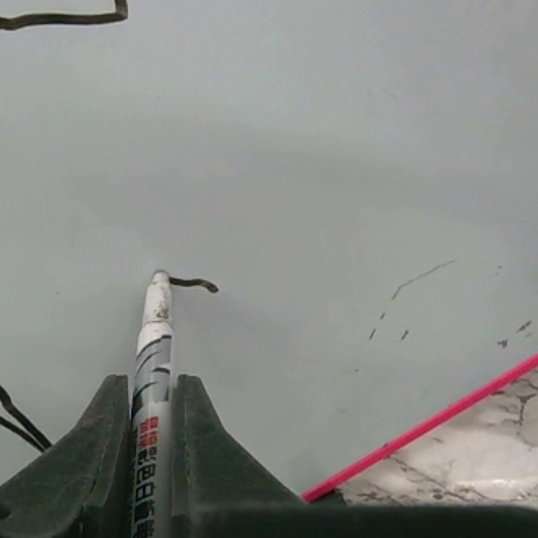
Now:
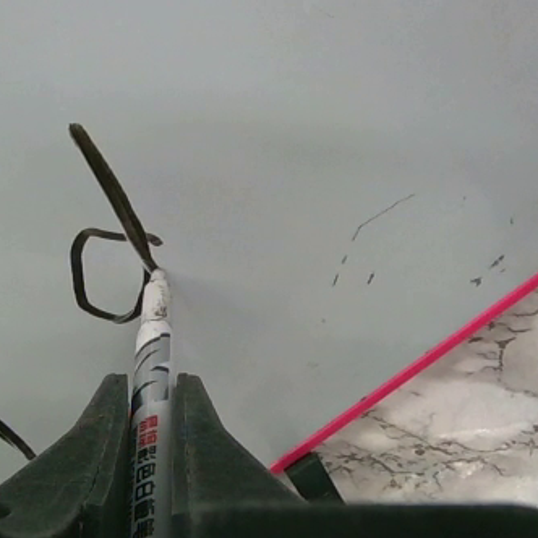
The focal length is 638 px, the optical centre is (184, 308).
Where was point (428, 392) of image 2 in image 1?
[450, 440]
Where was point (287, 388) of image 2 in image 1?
[318, 428]
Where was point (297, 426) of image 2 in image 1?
[323, 464]
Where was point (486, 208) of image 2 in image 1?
[520, 273]
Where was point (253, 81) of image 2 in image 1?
[318, 148]
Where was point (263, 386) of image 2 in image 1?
[296, 425]
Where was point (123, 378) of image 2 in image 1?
on the gripper
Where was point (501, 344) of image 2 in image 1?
[522, 399]
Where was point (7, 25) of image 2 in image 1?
[103, 87]
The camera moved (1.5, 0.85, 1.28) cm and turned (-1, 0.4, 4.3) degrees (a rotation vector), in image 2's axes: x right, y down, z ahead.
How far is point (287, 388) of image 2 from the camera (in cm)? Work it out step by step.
Match in image 1: (318, 428)
Lens distortion: small
Without the rotation = (318, 428) rotated by (1, -0.4, -4.3) degrees = (321, 406)
Shift in x = 321 − 287 = 34 px
Pixels from centre = 321 − 184 = 137 px
Depth = (focal length × move right − pixels from centre × move ahead) ÷ shift = (638 × 1.5 − 137 × 1.28) ÷ 34 = (957 − 175.36) ÷ 34 = 781.64 ÷ 34 = 23.0 cm
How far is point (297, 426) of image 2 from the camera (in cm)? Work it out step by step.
Match in image 1: (323, 464)
Lens distortion: small
Without the rotation = (323, 464) rotated by (1, -0.4, -4.3) degrees = (329, 441)
Shift in x = 329 − 297 = 32 px
Pixels from centre = 329 − 184 = 145 px
Depth = (focal length × move right − pixels from centre × move ahead) ÷ shift = (638 × 1.5 − 145 × 1.28) ÷ 32 = (957 − 185.6) ÷ 32 = 771.4 ÷ 32 = 24.1 cm
